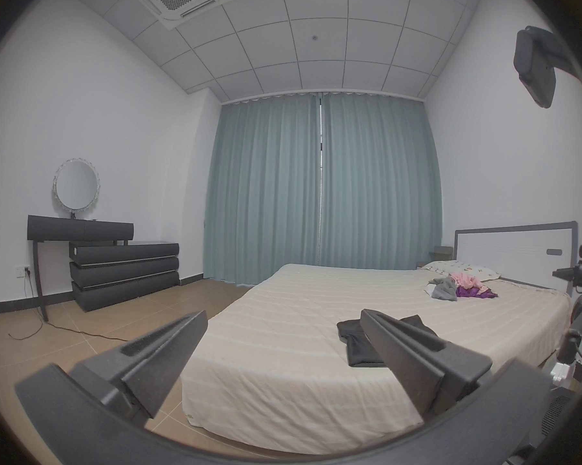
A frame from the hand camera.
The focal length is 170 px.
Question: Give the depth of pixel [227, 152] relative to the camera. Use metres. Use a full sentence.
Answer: The z-distance from the camera to pixel [227, 152] is 2.29m.

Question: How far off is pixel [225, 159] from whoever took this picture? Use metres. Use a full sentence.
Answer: Judging by eye, pixel [225, 159] is 2.29m from the camera.

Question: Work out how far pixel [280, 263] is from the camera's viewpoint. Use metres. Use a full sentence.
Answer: The camera is separated from pixel [280, 263] by 2.11m.

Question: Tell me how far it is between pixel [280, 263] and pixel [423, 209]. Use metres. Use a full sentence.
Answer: The distance from pixel [280, 263] to pixel [423, 209] is 1.99m.

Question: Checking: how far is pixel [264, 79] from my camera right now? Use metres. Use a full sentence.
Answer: The distance from the camera to pixel [264, 79] comes out to 1.85m.

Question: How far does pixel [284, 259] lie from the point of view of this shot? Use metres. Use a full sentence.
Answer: From where the picture was taken, pixel [284, 259] is about 2.10m away.

